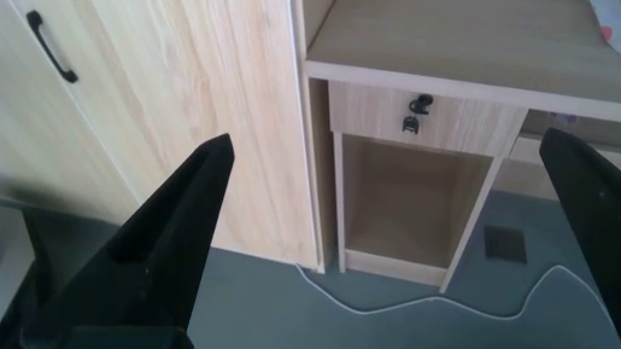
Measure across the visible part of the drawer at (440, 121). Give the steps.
True size ≈ 28.1 cm
Edges: (331, 107), (517, 132)
Size in pixels = sqrt((517 - 331)^2 + (132 - 107)^2) = 188 px
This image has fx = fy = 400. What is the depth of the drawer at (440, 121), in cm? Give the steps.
Distance from the camera = focal length * true size / size in pixels = 400 * 28.1 / 188 = 59.8 cm
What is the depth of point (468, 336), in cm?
97.0
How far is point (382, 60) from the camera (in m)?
0.56
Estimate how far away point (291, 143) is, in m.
0.68
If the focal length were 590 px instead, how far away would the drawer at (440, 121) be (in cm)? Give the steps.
Distance from the camera = focal length * true size / size in pixels = 590 * 28.1 / 188 = 88.2 cm
